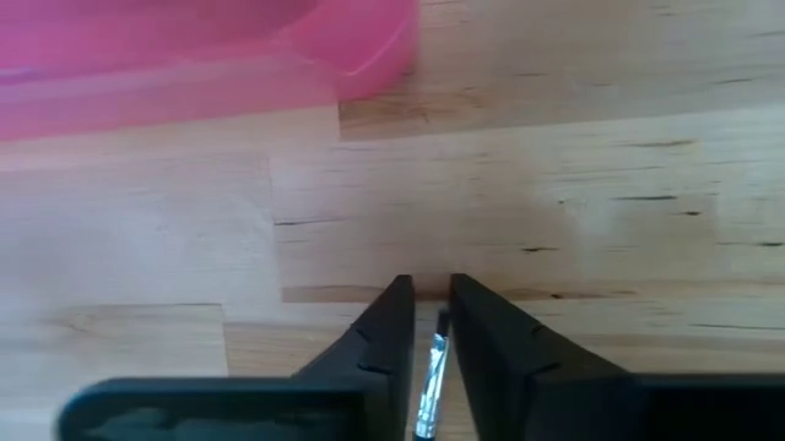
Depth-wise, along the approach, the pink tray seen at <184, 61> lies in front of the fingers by 3.0 cm.
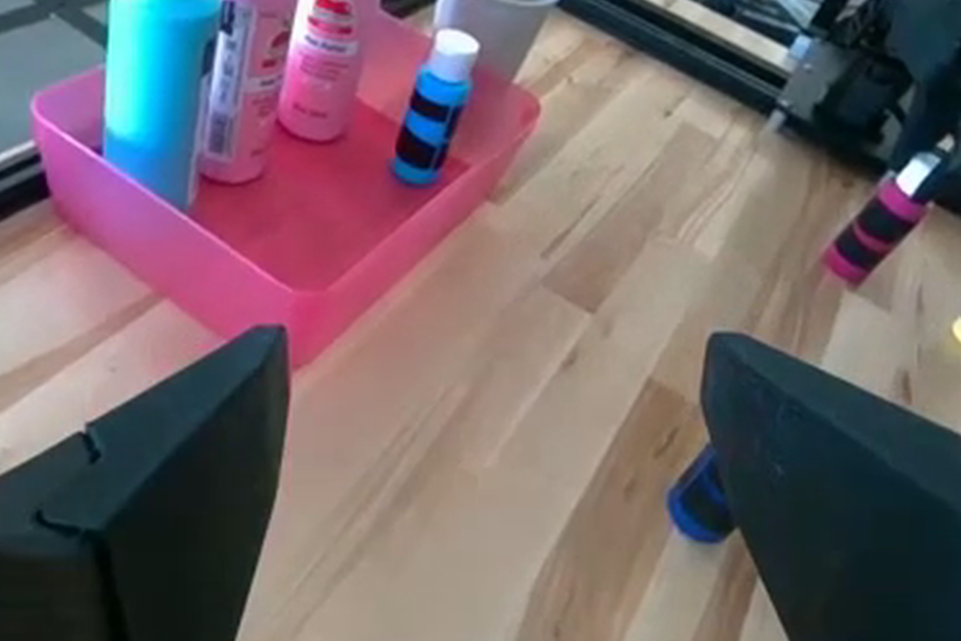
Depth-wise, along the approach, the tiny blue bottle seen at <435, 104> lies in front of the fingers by 40.7 cm.
